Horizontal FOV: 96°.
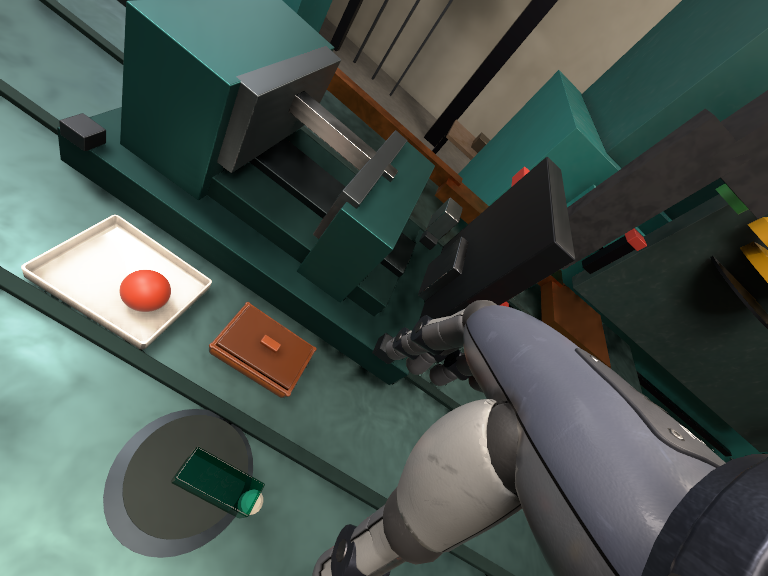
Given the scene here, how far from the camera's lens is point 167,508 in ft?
1.158

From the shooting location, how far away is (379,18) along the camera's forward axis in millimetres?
3310

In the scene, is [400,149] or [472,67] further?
[472,67]

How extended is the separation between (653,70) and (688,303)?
0.886 metres

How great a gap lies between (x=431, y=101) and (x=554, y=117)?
2587 mm

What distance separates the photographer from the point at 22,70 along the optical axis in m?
0.545

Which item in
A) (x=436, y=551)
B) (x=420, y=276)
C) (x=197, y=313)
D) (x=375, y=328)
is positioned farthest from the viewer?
(x=420, y=276)

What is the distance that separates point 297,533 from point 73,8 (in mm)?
1003

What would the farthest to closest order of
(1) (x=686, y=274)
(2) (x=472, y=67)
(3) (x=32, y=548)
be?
(2) (x=472, y=67)
(1) (x=686, y=274)
(3) (x=32, y=548)

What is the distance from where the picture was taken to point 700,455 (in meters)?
0.069

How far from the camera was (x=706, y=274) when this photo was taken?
3.829ft

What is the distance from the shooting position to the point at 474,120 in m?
3.629

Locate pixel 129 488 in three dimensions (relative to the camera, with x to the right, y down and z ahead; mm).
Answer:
(-253, 200, 345)

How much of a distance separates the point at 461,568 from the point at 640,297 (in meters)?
1.199

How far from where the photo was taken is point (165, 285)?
452 mm

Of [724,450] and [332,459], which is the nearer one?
[332,459]

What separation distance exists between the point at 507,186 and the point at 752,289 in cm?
86.8

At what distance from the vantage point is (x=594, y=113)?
4.989 ft

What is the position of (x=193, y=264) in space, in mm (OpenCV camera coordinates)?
(-298, -37, 541)

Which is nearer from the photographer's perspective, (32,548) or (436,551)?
(436,551)

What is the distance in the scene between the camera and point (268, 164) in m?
0.580

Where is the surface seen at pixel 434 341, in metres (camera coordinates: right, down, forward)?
(0.024, 0.026, 0.167)

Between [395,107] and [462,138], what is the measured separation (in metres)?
1.062
